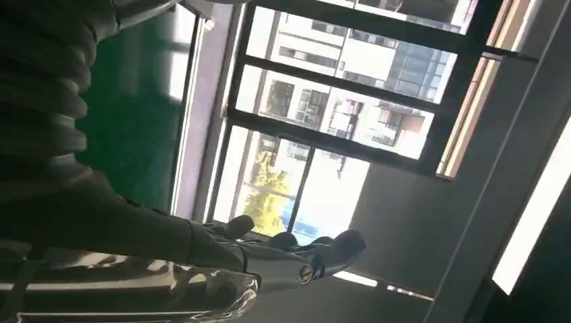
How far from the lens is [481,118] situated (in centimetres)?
242.9

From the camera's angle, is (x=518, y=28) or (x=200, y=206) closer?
(x=518, y=28)

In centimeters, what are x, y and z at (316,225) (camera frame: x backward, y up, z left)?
(-299.1, -63.9, -31.1)

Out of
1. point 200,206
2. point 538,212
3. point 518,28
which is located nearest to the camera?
point 538,212

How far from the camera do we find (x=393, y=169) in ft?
8.855

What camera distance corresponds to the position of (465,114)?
246.1 centimetres

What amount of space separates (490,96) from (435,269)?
5.339 feet

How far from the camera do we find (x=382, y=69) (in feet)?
8.541

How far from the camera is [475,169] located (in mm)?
2507

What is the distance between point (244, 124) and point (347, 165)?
111.5 cm

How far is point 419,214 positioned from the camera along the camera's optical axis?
8.871 feet

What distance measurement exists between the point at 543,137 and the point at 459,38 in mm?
1038

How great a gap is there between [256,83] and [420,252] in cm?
227.8

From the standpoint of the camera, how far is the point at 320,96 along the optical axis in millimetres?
2784

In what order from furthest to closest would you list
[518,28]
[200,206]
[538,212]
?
1. [200,206]
2. [518,28]
3. [538,212]

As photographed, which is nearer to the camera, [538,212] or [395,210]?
[538,212]

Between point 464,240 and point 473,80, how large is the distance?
1396 millimetres

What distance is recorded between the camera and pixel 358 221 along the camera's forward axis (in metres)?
2.867

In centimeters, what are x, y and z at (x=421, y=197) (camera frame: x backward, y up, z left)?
(-267.3, -31.3, -124.6)

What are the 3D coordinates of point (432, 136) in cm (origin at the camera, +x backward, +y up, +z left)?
(-256.8, 24.2, -130.0)

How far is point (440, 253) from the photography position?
2.711 meters

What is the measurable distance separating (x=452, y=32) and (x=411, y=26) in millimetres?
323
